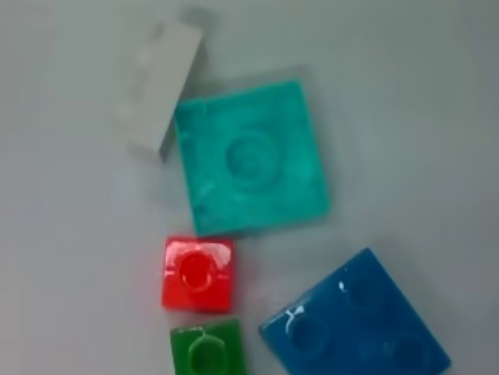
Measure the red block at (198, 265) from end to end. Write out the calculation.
Actual size ~ 1.6 cm
Opposite edges: (195, 310), (200, 239)
Apparent size = sqrt((200 - 195)**2 + (310 - 239)**2) = 71 px
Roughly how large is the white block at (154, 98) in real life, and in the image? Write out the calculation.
Actual size ~ 3.3 cm
Opposite edges: (138, 150), (179, 22)
Apparent size = sqrt((179 - 138)**2 + (150 - 22)**2) = 134 px
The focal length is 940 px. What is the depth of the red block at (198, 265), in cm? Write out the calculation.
Depth = focal length * actual size / apparent size = 940 * 1.6 / 71 = 21.2 cm
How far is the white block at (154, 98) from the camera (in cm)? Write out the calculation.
Depth = focal length * actual size / apparent size = 940 * 3.3 / 134 = 23.1 cm
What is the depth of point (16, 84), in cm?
23.2
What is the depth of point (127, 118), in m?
0.22
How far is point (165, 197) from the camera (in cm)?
22.5
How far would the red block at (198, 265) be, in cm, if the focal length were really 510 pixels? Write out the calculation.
Depth = focal length * actual size / apparent size = 510 * 1.6 / 71 = 11.5 cm
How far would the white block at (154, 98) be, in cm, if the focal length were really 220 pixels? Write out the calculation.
Depth = focal length * actual size / apparent size = 220 * 3.3 / 134 = 5.4 cm
